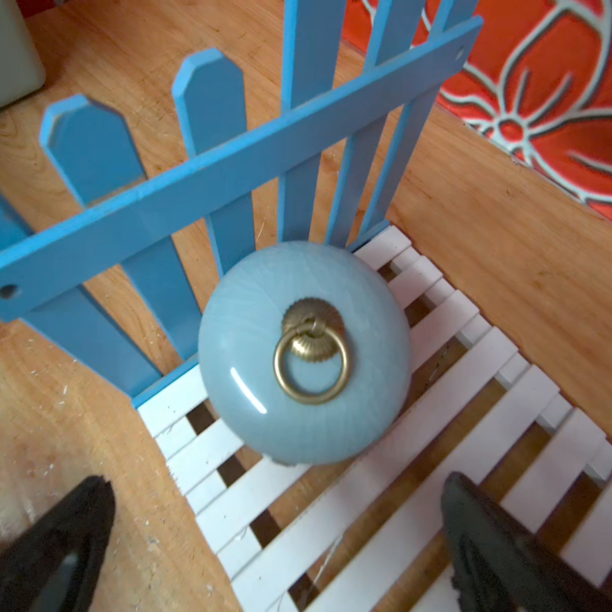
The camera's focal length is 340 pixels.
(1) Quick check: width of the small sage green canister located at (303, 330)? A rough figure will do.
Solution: 77 millimetres
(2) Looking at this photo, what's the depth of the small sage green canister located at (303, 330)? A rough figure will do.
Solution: 114 millimetres
